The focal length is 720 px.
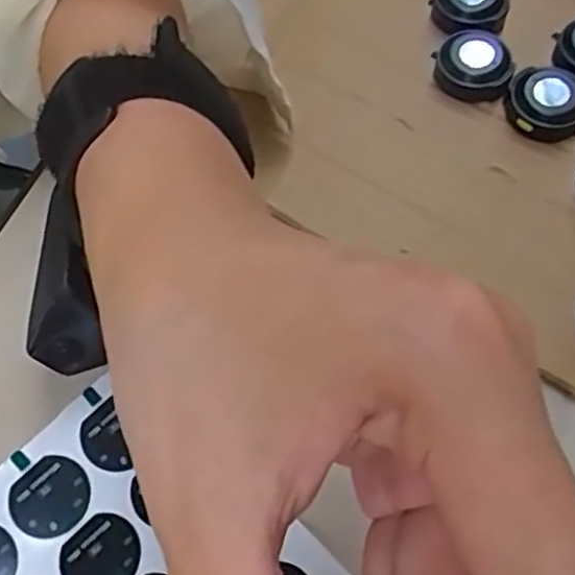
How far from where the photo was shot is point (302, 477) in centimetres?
12.4

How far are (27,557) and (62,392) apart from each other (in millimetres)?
51

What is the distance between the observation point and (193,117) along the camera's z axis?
0.620 ft

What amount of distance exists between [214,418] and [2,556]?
0.138 metres

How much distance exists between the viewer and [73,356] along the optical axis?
8.62 inches

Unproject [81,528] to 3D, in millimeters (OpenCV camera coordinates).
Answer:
(-65, 76, 230)

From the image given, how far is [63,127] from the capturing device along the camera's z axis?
0.191 m

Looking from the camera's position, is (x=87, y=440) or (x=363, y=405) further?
(x=87, y=440)

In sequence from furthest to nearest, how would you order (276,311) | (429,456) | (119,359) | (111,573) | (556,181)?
(556,181), (111,573), (119,359), (276,311), (429,456)

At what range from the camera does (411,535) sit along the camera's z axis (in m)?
0.134

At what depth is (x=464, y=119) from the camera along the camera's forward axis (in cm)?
28.7

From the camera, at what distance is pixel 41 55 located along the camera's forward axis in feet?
0.779

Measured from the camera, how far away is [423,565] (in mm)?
130

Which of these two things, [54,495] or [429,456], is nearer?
[429,456]

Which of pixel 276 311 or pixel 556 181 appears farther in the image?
pixel 556 181

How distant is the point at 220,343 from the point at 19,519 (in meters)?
0.140

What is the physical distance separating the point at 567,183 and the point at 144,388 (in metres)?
0.196

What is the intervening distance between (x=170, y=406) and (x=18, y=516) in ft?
0.414

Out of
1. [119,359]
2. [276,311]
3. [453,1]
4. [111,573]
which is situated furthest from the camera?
[453,1]

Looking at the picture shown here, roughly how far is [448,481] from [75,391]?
6.62 inches

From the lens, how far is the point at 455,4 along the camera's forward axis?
0.301m

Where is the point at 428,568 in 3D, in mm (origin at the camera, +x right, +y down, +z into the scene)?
(25, 50, 129)

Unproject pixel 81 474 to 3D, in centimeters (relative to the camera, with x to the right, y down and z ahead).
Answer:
(-6.6, 6.0, 23.5)
